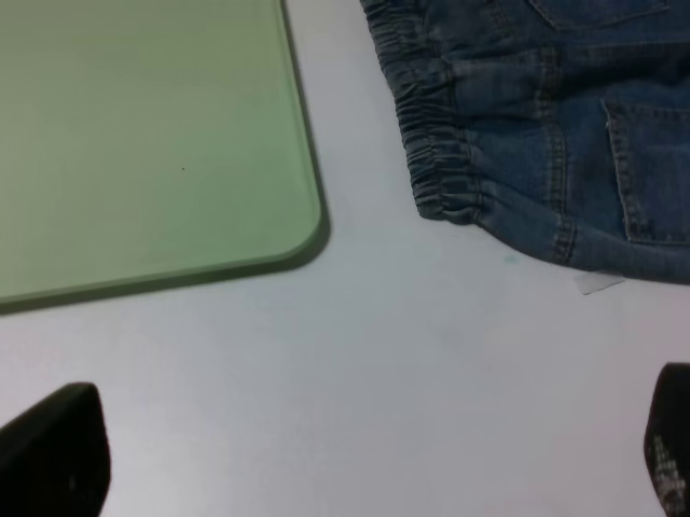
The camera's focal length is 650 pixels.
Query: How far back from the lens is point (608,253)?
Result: The range from the camera to point (608,253) is 395mm.
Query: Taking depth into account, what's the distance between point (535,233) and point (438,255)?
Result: The real-world distance between point (535,233) and point (438,255) is approximately 59mm.
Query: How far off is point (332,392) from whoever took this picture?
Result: From the look of it, point (332,392) is 361mm from the camera.
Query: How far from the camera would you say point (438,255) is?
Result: From the look of it, point (438,255) is 406mm from the camera.
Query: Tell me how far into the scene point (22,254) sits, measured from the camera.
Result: The depth of point (22,254) is 404mm.
